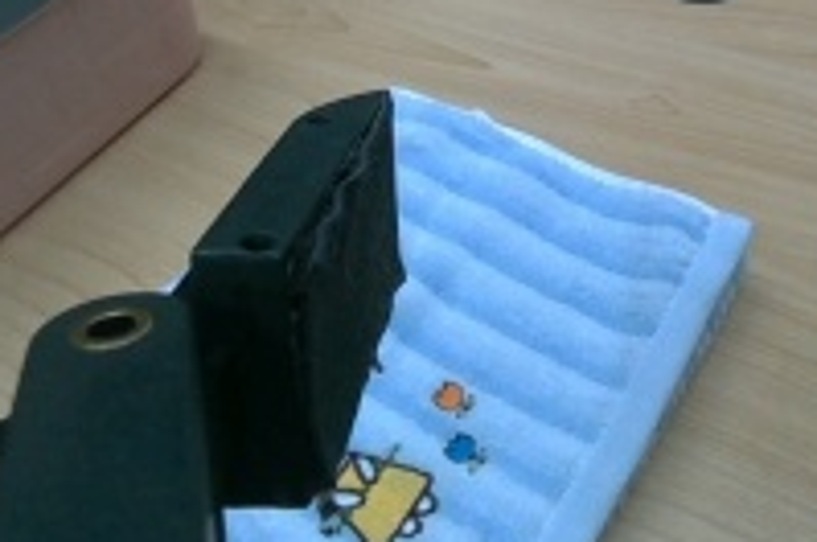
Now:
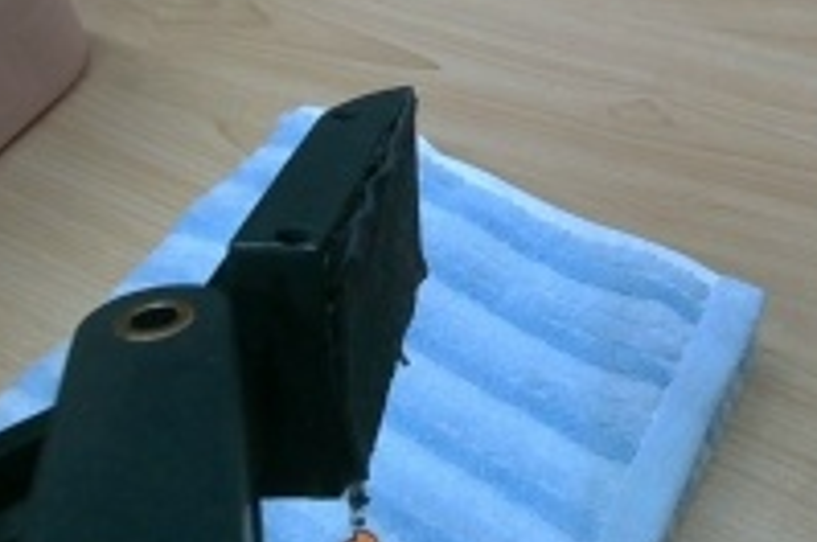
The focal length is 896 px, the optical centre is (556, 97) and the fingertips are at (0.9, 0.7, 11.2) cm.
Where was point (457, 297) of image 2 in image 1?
[516, 226]
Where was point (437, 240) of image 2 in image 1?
[500, 185]
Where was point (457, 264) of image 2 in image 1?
[515, 203]
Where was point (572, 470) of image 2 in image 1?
[608, 344]
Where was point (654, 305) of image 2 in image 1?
[670, 230]
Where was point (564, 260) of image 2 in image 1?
[598, 203]
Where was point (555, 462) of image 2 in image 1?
[594, 340]
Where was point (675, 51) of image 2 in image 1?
[682, 60]
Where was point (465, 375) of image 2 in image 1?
[523, 281]
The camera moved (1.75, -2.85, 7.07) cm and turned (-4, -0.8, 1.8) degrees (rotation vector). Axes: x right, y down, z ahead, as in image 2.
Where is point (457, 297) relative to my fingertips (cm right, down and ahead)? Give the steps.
Same point in image 1: (516, 226)
Lens distortion: small
Corrected for the turn = (516, 226) rotated by (4, 0.8, -1.8) degrees = (532, 164)
Disparity in y = 164 − 297 = -133 px
Pixels from centre = 164 − 97 = 67 px
Depth = (focal length × move down − pixels from centre × move ahead) ÷ disparity = (896 × (-2.85) − 67 × 7.07) ÷ (-133) = (-2553.6 − 473.69) ÷ (-133) = -3027.29 ÷ (-133) = 22.8 cm
Right of the camera = (x − centre x) × depth ÷ focal length = (457 − 556) × 22.8 ÷ 896 = -2.5 cm
Down from the camera = (y − centre y) × depth ÷ focal length = (297 − 97) × 22.8 ÷ 896 = 5.1 cm
Offset = (right, down, depth) − fingertips = (-2.5, 5.1, 22.8) − (0.9, 0.7, 11.2) = (-3.4, 4.4, 11.6) cm
Between the fingers? no
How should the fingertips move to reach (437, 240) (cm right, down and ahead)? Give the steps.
Same point in image 1: (500, 185)
Lens distortion: small
Corrected for the turn = (500, 185) rotated by (4, 0.8, -1.8) degrees = (515, 124)
Disparity in y = 124 − 240 = -116 px
Pixels from centre = 124 − 97 = 27 px
Depth = (focal length × move down − pixels from centre × move ahead) ÷ disparity = (896 × (-2.85) − 27 × 7.07) ÷ (-116) = (-2553.6 − 190.89) ÷ (-116) = -2744.49 ÷ (-116) = 23.7 cm
Right of the camera = (x − centre x) × depth ÷ focal length = (437 − 556) × 23.7 ÷ 896 = -3.1 cm
Down from the camera = (y − centre y) × depth ÷ focal length = (240 − 97) × 23.7 ÷ 896 = 3.8 cm
Offset = (right, down, depth) − fingertips = (-3.1, 3.8, 23.7) − (0.9, 0.7, 11.2) = (-4.0, 3.1, 12.5) cm
Between the fingers? no
